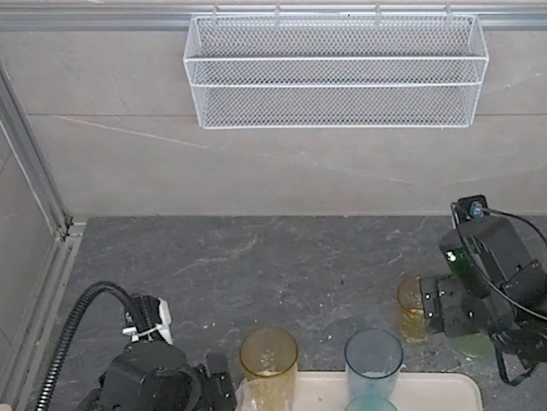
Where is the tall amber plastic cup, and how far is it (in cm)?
(268, 376), 85.2 cm
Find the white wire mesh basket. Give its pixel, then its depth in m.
(240, 75), 0.906 m
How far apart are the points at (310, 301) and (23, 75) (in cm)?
61.6
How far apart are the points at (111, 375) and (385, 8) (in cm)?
68.9
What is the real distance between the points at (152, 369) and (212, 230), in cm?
72.1
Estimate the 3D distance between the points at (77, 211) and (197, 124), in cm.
46.0
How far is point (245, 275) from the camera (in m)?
1.147
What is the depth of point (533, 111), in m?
1.074
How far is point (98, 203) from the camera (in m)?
1.242
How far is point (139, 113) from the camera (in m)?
1.095
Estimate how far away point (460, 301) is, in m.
0.674
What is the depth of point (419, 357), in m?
1.036
